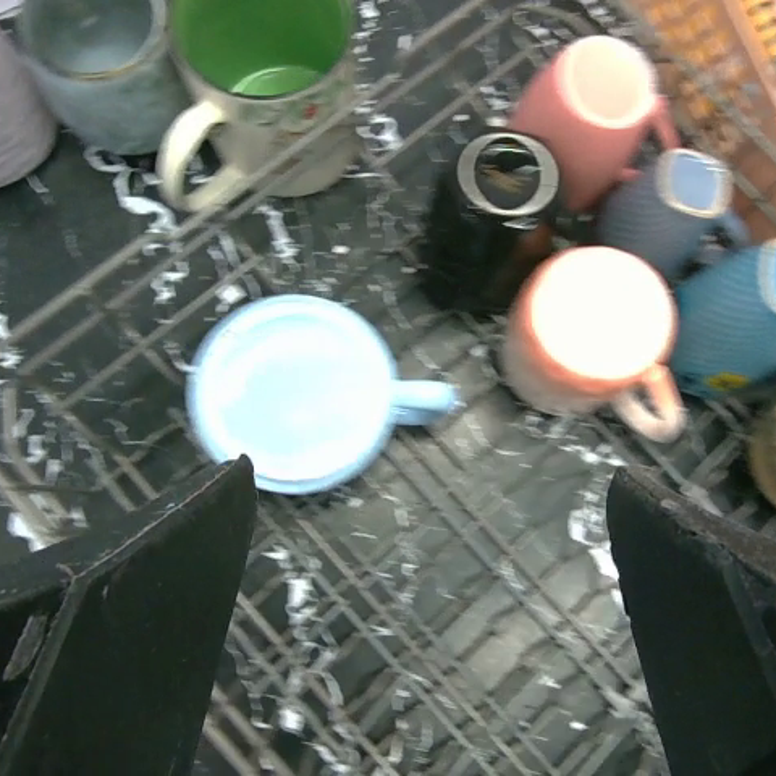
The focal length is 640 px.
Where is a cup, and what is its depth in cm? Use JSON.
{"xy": [594, 319], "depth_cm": 33.7}
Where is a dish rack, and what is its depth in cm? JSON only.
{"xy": [432, 623], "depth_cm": 39.7}
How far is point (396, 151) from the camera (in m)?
0.453
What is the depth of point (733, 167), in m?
0.426
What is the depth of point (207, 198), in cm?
40.2
